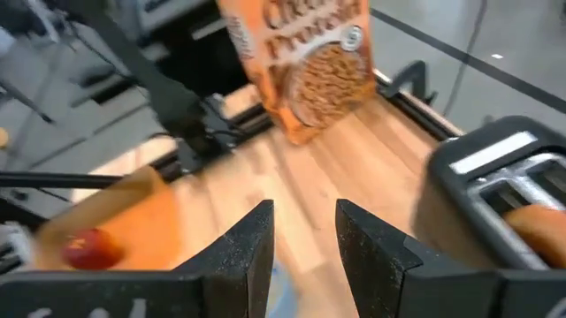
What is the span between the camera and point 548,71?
1.47 meters

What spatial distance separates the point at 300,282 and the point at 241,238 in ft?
1.19

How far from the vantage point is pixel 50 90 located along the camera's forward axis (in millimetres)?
3396

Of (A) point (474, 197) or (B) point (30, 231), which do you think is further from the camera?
(B) point (30, 231)

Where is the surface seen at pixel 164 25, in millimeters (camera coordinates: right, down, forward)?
(-362, -427, 892)

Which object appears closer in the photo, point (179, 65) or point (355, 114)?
point (355, 114)

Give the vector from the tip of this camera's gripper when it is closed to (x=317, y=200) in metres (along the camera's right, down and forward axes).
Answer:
(0.050, 0.047, 0.360)

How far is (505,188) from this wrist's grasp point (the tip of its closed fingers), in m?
0.23

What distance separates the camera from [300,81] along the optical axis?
476mm

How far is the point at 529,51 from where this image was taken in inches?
62.27

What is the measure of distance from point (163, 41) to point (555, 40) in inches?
79.99

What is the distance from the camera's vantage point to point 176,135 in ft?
1.77

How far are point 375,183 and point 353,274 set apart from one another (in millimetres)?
391

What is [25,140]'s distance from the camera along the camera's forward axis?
2.79 metres

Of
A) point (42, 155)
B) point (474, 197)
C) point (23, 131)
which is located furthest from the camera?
point (23, 131)

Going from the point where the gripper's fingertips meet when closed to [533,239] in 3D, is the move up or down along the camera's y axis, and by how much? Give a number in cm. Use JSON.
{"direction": "down", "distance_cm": 4.2}

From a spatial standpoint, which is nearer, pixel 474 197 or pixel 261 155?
pixel 474 197

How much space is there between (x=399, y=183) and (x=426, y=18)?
213.1 centimetres

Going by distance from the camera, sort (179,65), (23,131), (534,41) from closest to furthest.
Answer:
(179,65) → (534,41) → (23,131)

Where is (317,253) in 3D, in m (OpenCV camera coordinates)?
(0.055, 0.135, 0.417)

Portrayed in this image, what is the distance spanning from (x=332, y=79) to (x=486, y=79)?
151.3 cm

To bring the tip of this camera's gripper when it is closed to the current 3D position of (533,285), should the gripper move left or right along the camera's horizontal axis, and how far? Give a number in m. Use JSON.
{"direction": "right", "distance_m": 0.019}

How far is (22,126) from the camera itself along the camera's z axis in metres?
2.89

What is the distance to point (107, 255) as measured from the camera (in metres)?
0.49

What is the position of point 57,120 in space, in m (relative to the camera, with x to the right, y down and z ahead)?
(-2.235, -0.407, 2.850)

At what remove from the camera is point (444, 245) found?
309mm

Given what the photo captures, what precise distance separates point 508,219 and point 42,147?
11.004ft
